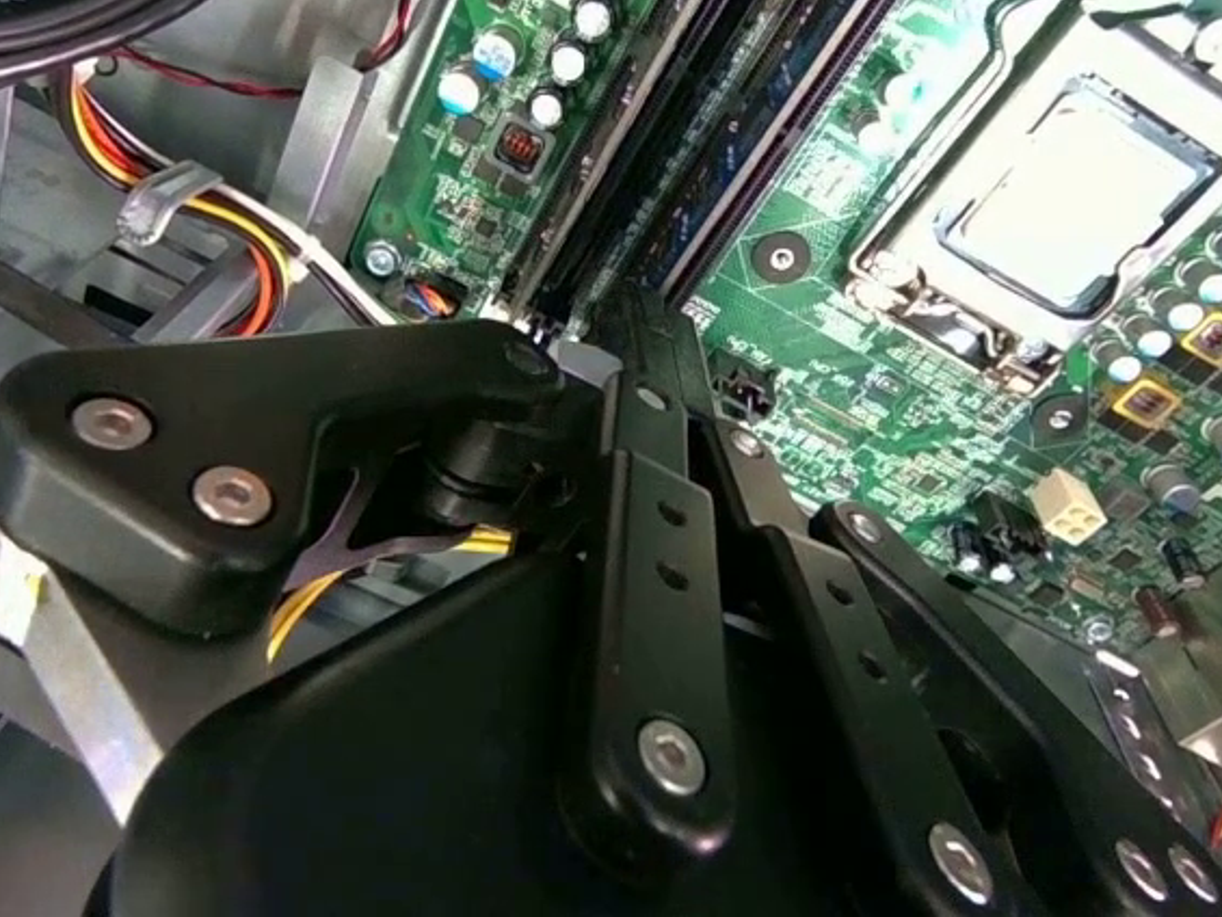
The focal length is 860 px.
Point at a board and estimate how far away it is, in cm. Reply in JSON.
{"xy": [879, 420], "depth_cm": 19.7}
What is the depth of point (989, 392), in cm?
19.0
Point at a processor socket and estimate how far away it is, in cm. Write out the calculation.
Position in the image: (1091, 148)
Endpoints: (943, 112), (1174, 248)
Apparent size = sqrt((1174 - 943)**2 + (248 - 112)**2) = 268 px
Real size ~ 5.2 cm
Depth = focal length * real size / apparent size = 860 * 5.2 / 268 = 16.7 cm
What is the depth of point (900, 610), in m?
0.111
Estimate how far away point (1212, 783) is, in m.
0.202
